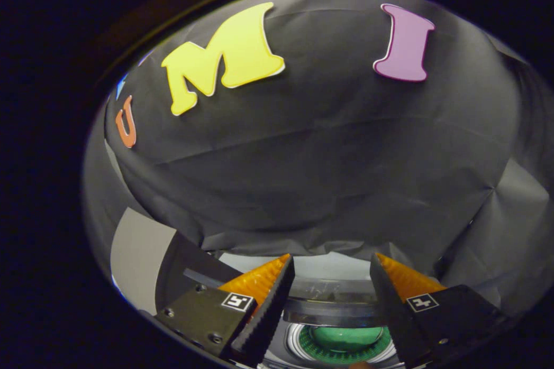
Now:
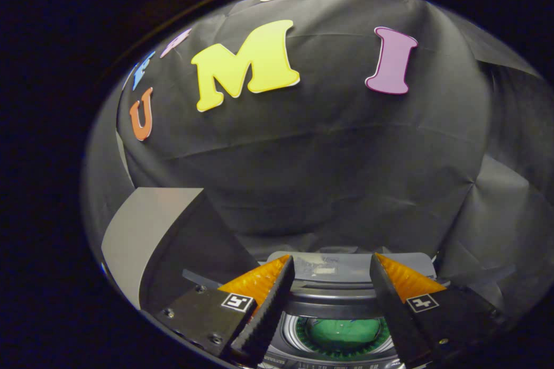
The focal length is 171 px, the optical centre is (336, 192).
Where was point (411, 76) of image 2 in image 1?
[430, 63]
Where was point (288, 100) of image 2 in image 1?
[273, 92]
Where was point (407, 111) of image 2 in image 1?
[424, 102]
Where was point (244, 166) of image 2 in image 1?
[234, 169]
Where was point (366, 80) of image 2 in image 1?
[374, 63]
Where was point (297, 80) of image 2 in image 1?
[282, 66]
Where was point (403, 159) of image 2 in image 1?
[418, 158]
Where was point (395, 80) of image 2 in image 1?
[411, 65]
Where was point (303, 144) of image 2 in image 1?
[298, 143]
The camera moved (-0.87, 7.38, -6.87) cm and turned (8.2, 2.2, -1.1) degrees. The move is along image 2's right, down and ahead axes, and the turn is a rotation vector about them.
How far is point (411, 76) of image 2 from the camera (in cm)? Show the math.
Same point in image 1: (430, 63)
Lens distortion: too large to triangulate
Depth by eye ~ 29.6 cm
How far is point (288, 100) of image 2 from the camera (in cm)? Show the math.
Same point in image 1: (273, 92)
Lens distortion: too large to triangulate
Depth by eye ~ 34.2 cm
